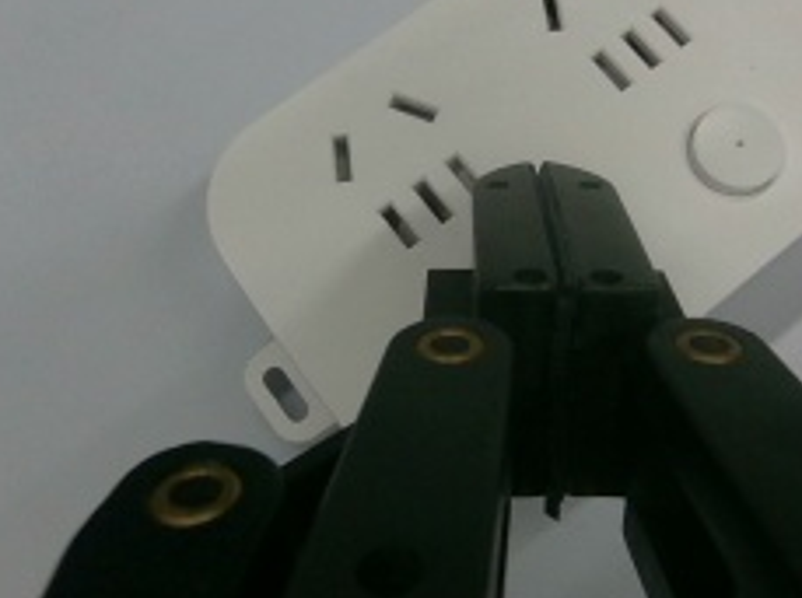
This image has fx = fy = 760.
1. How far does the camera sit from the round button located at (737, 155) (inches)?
4.6
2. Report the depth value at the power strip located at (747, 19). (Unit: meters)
0.125
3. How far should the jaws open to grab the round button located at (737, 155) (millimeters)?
14
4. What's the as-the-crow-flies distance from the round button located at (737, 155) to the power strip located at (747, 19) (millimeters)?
25
